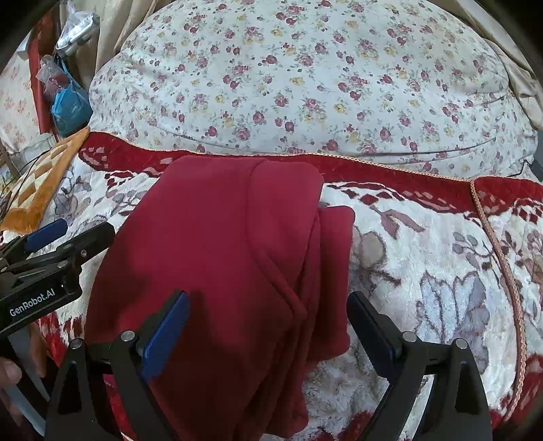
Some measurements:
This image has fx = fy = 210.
(1) Of the folded red garment at x=220, y=258 and the surface at x=221, y=115, which one is farther from the camera?
Solution: The surface at x=221, y=115 is farther.
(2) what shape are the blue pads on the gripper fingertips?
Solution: They're rounded and oval-looking.
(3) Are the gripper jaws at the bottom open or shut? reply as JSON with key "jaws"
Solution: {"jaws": "open"}
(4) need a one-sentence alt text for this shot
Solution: Black gripper fingers with blue pads reach toward a dark red cloth item on a floral-covered surface.
(5) Which of the surface at x=255, y=317 and the surface at x=231, y=83 is at the front, depth-wise?
Solution: the surface at x=255, y=317
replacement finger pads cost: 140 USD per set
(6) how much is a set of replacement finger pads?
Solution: A set costs 140 USD.
